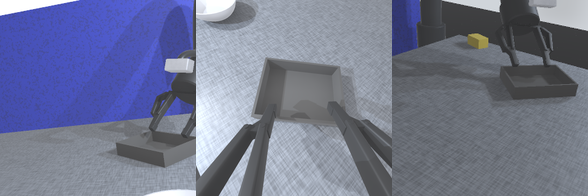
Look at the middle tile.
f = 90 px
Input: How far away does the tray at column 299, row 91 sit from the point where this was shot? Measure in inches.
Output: Close to 6.1 inches.
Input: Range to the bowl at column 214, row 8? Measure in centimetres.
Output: 21.5 centimetres from the camera.
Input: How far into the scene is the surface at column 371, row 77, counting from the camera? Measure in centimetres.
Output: Somewhere near 18.2 centimetres.
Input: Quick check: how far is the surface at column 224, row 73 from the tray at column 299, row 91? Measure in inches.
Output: Roughly 5.5 inches in a straight line.
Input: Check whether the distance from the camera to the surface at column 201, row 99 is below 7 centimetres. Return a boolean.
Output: False
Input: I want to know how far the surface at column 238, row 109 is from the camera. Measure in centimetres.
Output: Its depth is about 14.0 centimetres.
